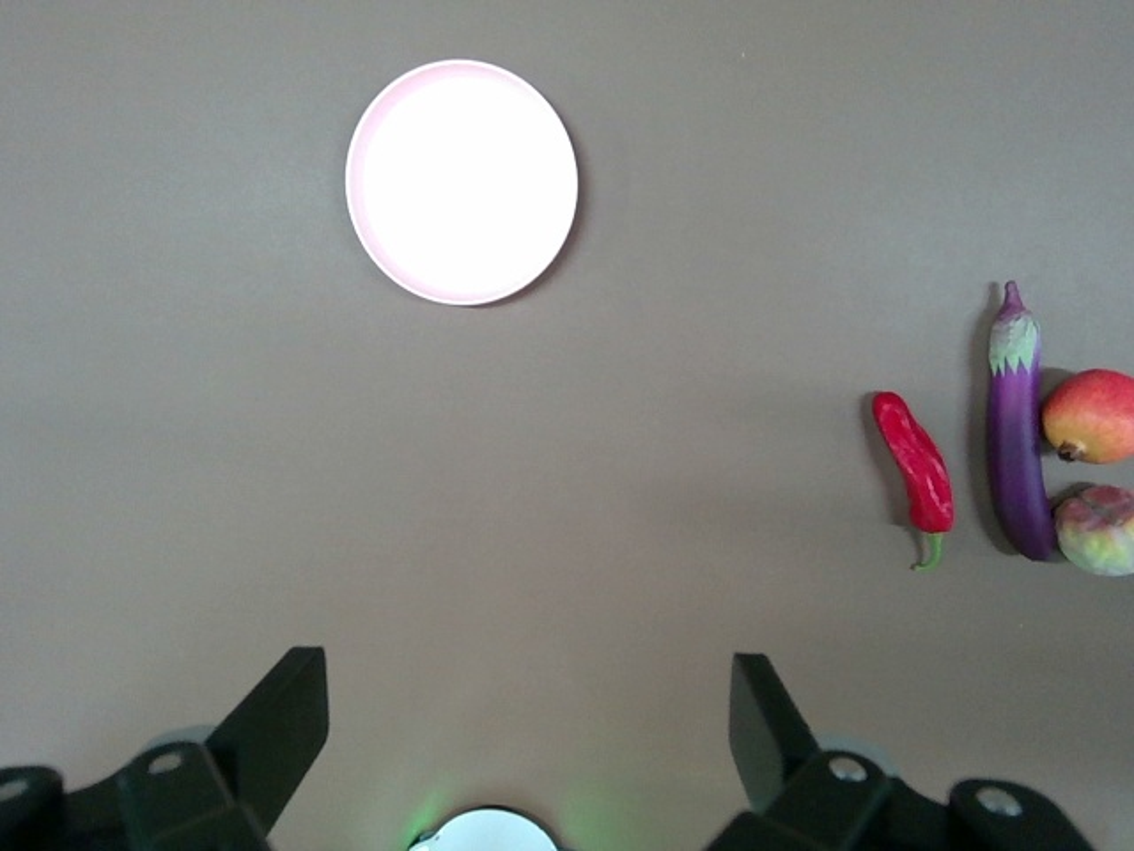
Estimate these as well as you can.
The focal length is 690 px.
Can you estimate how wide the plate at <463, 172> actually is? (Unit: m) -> roughly 0.198 meters
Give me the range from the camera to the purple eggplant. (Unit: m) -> roughly 0.606 meters
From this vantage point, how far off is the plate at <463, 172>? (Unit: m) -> roughly 0.591 meters
